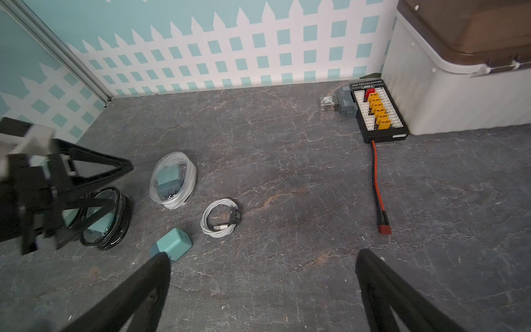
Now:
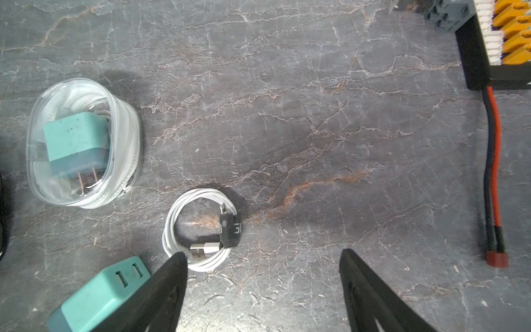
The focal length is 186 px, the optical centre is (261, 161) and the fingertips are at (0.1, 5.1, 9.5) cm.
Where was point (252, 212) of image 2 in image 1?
[246, 210]
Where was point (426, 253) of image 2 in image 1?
[344, 229]
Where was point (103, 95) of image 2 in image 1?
[184, 158]
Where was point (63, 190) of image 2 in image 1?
[160, 198]
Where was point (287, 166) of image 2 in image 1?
[266, 187]
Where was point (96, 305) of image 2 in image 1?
[171, 241]
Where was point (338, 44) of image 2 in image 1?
[294, 129]
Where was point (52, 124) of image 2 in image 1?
[162, 170]
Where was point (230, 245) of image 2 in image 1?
[233, 221]
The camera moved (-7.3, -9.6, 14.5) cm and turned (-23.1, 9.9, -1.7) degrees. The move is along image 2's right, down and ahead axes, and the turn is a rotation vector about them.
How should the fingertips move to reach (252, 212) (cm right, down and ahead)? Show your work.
Same point in image 1: (246, 210)
Lens distortion: small
Corrected for the turn = (246, 210) rotated by (23.1, -9.9, 1.7) degrees = (213, 133)
Parallax in y = 133 − 212 = -79 px
Pixels from centre = 133 − 161 = -28 px
Depth = (focal length × move down − pixels from centre × move ahead) / parallax = (186 × (-9.6) − (-28) × 14.5) / (-79) = (-1785.6 − (-406)) / (-79) = -1379.6 / (-79) = 17.5 cm
Right of the camera ≈ -0.8 cm
Down from the camera ≈ 4.5 cm
From the fingertips = (right, down, depth) − fingertips = (-0.8, 4.5, 17.5) − (0.1, 5.1, 9.5) = (-0.9, -0.6, 8.0) cm
Between the fingers? no
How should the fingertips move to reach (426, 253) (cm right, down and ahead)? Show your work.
Same point in image 1: (344, 229)
Lens distortion: small
Corrected for the turn = (344, 229) rotated by (23.1, -9.9, 1.7) degrees = (303, 151)
Parallax in x = 303 − 426 = -123 px
Pixels from centre = 303 − 261 = 42 px
Depth = (focal length × move right − pixels from centre × move ahead) / parallax = (186 × (-7.3) − 42 × 14.5) / (-123) = (-1357.8 − 609) / (-123) = -1966.8 / (-123) = 16.0 cm
Right of the camera ≈ 14.3 cm
Down from the camera ≈ 7.4 cm
From the fingertips = (right, down, depth) − fingertips = (14.3, 7.4, 16.0) − (0.1, 5.1, 9.5) = (14.2, 2.3, 6.5) cm
Between the fingers? no
